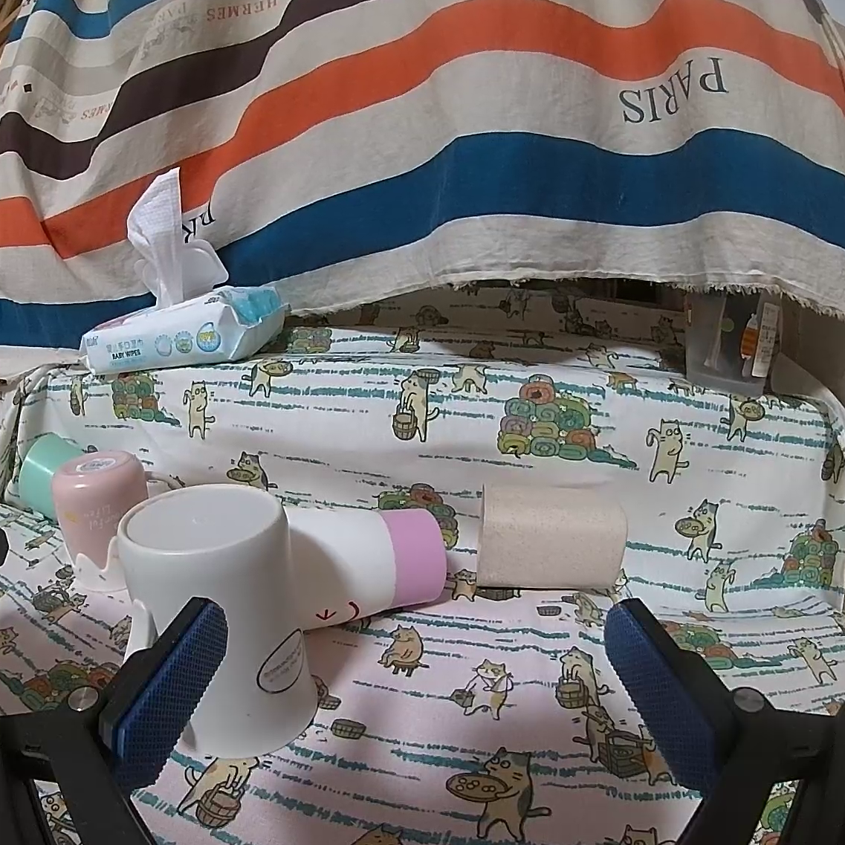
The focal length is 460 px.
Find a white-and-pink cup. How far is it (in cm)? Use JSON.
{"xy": [374, 564], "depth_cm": 24.9}
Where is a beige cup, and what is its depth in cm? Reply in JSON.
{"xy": [551, 536], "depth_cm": 29.5}
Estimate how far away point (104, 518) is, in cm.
27.2
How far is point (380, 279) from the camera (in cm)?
38.2
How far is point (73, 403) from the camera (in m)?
0.415
